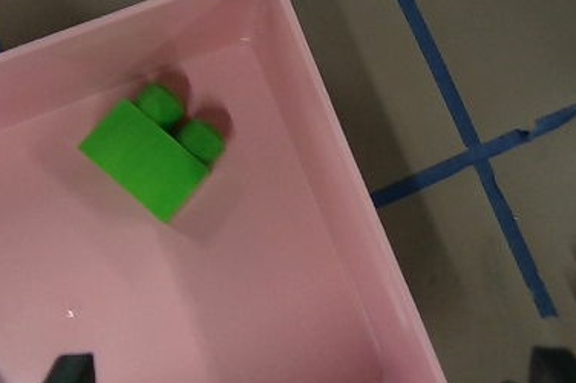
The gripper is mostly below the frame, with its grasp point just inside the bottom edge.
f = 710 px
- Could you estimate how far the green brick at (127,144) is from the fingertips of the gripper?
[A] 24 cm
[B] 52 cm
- A
